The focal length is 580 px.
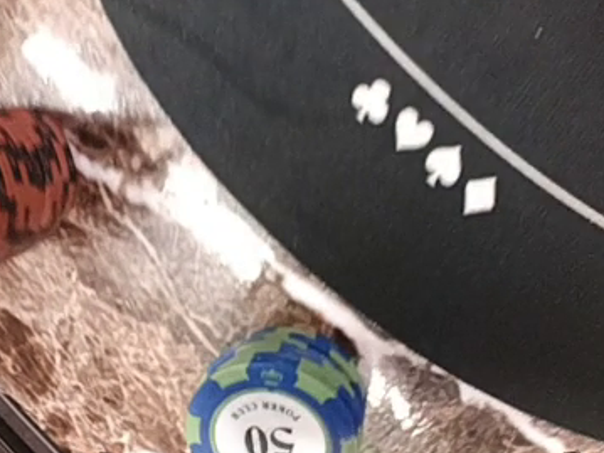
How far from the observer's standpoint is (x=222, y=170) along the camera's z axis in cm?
13.6

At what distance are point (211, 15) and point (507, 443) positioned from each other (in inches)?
5.18

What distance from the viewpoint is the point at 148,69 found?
13.5cm

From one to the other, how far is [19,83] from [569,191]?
0.475 ft

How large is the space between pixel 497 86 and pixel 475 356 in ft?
0.210

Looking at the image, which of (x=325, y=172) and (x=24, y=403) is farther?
(x=24, y=403)

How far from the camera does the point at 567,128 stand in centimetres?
12.0

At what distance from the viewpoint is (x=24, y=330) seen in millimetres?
158

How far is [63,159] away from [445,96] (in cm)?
9.6

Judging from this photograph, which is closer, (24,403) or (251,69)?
(251,69)

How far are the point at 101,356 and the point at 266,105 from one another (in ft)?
0.275

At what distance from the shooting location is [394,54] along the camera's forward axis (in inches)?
4.87

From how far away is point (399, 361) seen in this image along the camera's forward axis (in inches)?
5.48

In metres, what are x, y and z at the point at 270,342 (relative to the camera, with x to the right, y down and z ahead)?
(-0.007, 0.027, 0.131)

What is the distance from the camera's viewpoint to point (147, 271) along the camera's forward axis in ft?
0.480

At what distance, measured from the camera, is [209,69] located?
5.19 inches

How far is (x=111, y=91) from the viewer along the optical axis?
0.457ft

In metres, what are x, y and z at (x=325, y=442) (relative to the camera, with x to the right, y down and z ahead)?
(0.005, 0.047, 0.120)

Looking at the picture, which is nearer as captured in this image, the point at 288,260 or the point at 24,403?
the point at 288,260

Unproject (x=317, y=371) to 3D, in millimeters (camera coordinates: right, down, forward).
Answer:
(3, 31, 121)

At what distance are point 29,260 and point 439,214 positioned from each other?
11.3cm
